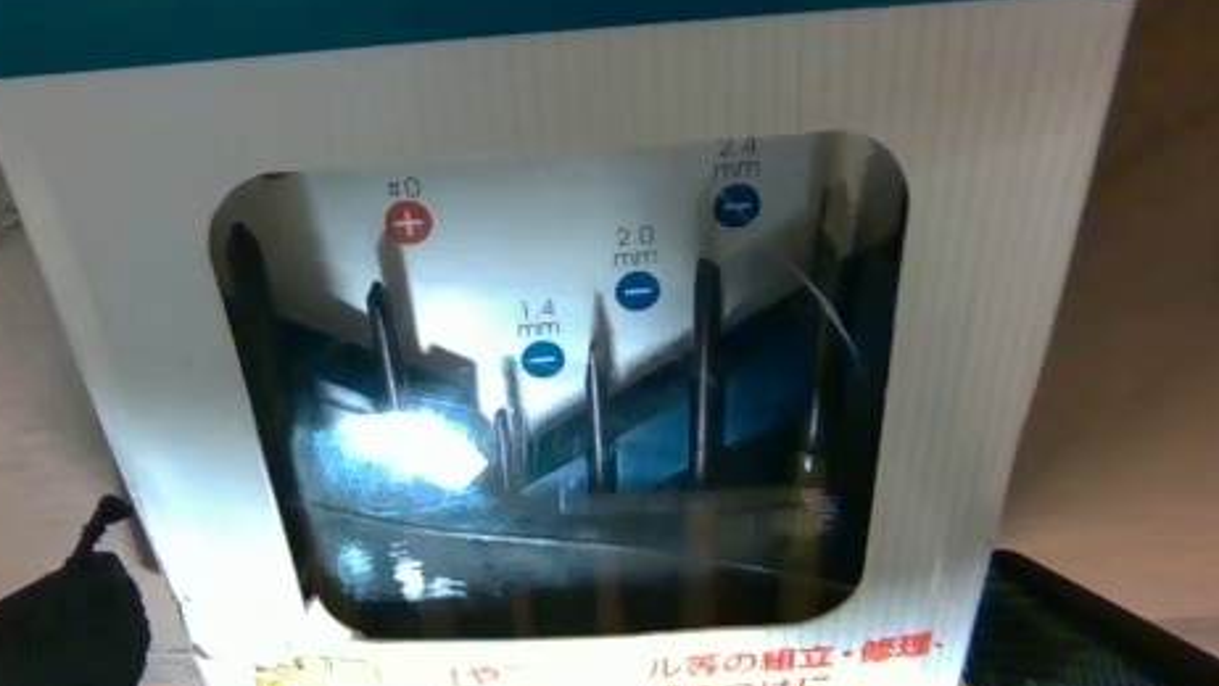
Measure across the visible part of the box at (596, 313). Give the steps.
True size ≈ 7.4 cm
Opposite edges: (62, 313), (1051, 313)
Size in the image = 1051 - 62 = 989 px
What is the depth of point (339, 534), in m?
0.076
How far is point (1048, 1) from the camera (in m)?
0.053
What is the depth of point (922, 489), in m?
0.070
